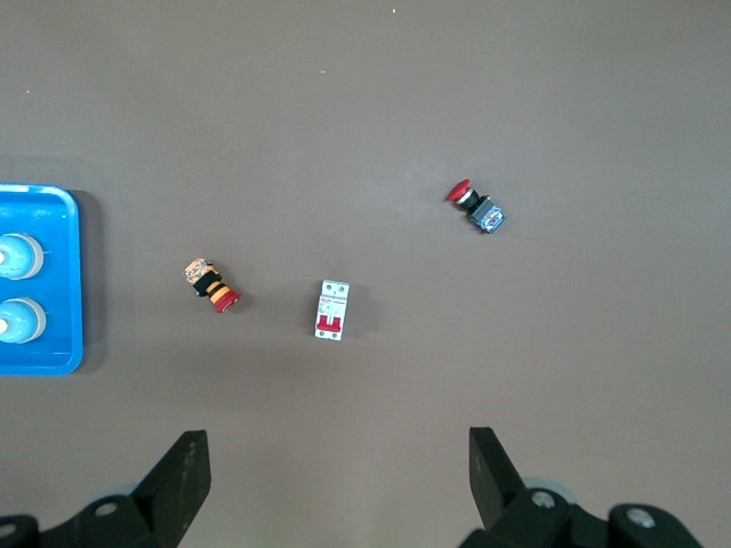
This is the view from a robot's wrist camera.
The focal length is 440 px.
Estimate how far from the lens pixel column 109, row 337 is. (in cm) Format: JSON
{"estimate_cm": 63.6}
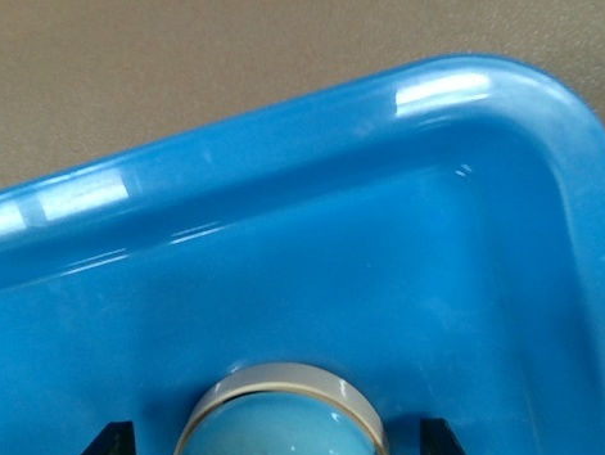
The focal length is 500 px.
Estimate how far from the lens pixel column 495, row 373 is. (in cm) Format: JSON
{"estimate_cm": 14.2}
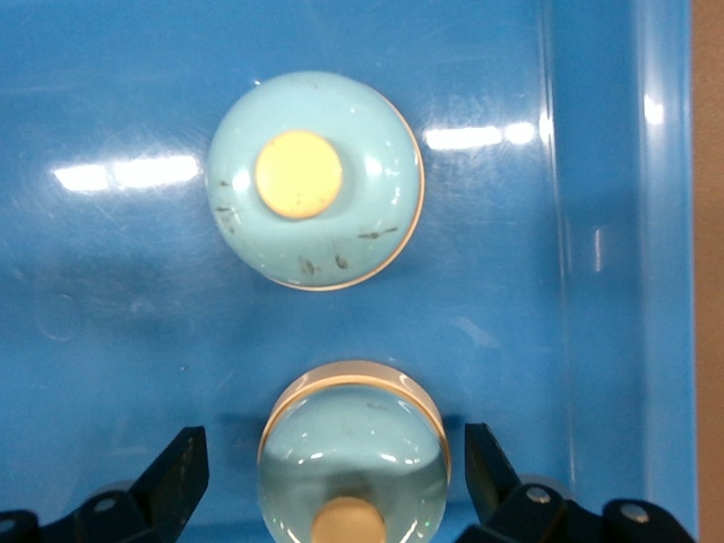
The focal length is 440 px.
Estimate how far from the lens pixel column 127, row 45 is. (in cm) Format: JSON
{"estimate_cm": 13.8}
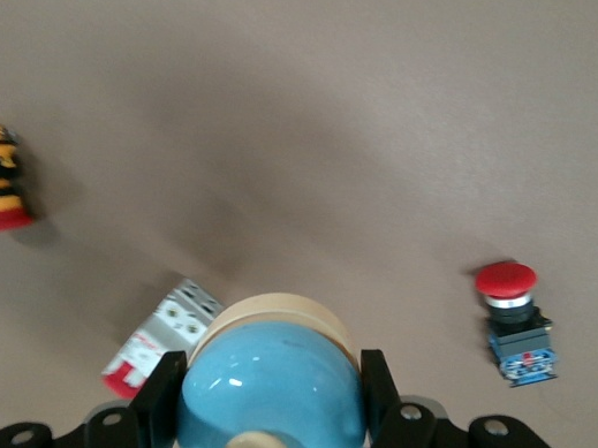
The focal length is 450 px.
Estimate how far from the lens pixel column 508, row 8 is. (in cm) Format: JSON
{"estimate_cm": 27.3}
